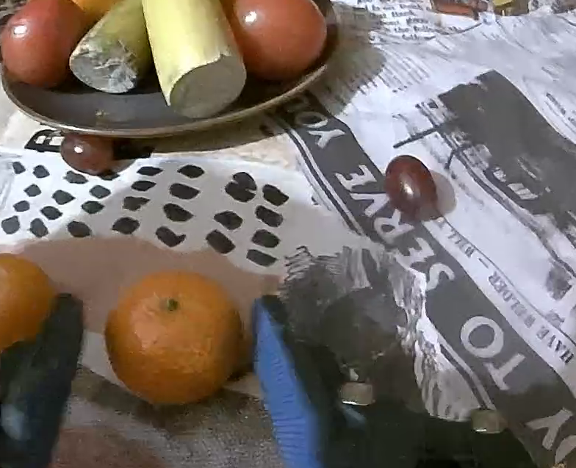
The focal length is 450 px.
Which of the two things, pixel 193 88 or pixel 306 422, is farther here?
pixel 193 88

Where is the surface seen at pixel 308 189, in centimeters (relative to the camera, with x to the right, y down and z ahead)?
(0.8, -1.8, 18.4)

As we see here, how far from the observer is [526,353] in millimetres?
133

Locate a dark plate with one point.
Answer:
[134, 123]

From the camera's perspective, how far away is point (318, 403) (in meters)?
0.08

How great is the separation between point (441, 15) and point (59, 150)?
0.28m

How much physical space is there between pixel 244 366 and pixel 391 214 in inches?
3.34

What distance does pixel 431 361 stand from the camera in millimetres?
134

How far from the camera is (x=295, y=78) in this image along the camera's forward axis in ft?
0.66

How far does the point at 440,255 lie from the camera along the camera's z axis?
16.5cm

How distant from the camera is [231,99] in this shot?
7.36 inches

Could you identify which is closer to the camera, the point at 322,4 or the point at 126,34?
the point at 126,34

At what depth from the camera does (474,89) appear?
22.6cm

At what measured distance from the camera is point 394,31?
0.28 meters

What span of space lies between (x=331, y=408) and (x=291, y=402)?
0.01m

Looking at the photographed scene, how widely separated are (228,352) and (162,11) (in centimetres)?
14.7

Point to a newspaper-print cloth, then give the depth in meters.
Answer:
(508, 225), 0.173 meters

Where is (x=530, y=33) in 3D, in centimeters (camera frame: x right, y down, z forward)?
(19.9, -14.4, 29.4)

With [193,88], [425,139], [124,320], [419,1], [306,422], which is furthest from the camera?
[419,1]
